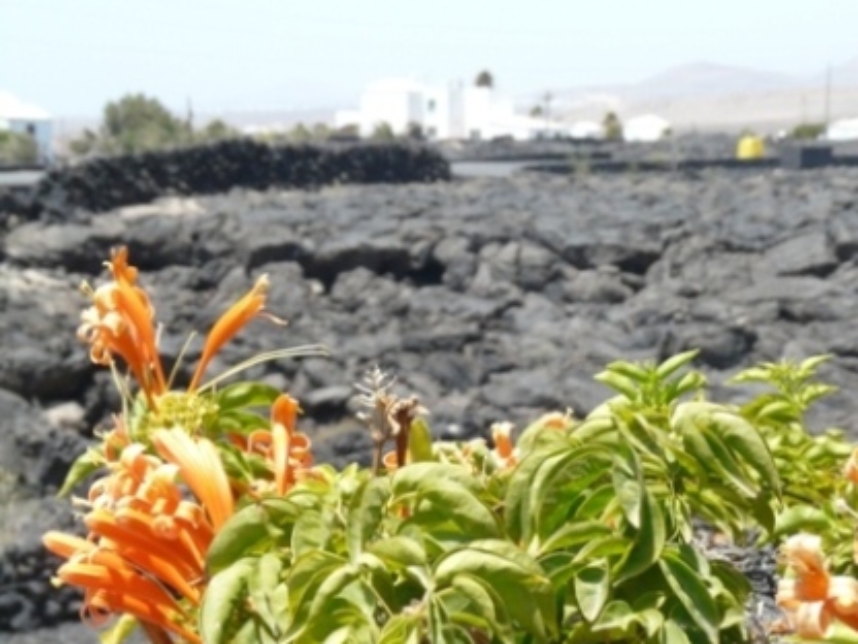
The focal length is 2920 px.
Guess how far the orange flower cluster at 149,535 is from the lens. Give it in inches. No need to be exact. Its depth is about 42 inches.
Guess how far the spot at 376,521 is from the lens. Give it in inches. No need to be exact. Its depth is about 40 inches.
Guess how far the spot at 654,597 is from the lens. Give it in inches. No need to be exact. Its depth is about 41 inches.
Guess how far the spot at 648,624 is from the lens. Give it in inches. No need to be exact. Its depth is about 41 inches.
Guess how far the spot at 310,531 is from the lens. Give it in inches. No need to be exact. Its depth is about 41 inches.
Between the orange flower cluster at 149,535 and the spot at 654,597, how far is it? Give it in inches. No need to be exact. Straight line: 7 inches.
